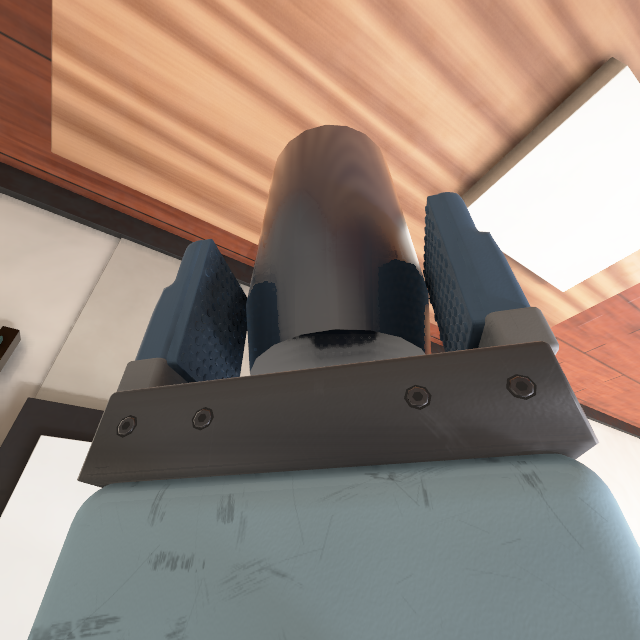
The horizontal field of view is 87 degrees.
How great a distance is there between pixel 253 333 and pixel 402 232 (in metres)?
0.07

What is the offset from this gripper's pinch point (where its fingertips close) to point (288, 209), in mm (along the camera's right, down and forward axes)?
(-15, -21, 7)

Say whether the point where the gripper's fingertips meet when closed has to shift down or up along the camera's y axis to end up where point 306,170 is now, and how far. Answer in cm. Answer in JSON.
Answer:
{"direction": "up", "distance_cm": 4.3}

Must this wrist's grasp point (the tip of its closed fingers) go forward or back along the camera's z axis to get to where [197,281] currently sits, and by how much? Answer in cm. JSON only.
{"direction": "back", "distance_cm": 2.2}

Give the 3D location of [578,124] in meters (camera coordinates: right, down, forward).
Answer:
(0.298, -0.225, 0.386)

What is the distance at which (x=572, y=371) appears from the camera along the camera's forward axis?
8.463 ft

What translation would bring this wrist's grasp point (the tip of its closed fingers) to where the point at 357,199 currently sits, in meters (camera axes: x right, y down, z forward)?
(0.013, -0.023, 0.002)

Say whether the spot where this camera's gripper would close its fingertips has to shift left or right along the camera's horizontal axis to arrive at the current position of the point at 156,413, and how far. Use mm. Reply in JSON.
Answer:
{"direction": "left", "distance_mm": 37}

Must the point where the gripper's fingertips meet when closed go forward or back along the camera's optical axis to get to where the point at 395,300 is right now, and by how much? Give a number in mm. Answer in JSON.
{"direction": "back", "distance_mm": 22}

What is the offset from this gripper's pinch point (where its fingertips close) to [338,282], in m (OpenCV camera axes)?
(0.004, 0.012, -0.024)

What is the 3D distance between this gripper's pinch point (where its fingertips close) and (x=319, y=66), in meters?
0.34

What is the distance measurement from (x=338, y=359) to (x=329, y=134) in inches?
4.72

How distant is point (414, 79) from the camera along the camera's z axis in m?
0.37

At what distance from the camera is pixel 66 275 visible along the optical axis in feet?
3.87

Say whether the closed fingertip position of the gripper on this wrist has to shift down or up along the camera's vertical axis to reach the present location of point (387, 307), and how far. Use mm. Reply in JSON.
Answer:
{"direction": "down", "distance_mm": 20}

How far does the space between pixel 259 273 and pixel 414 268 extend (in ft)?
0.19

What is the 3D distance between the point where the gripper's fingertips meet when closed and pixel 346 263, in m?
0.02

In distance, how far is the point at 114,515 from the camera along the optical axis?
0.06 metres

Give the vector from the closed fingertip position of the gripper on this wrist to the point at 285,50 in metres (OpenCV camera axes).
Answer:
(-0.038, -0.260, 0.223)

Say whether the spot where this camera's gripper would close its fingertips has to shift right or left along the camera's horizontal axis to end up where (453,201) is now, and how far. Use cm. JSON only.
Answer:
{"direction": "right", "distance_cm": 3.9}
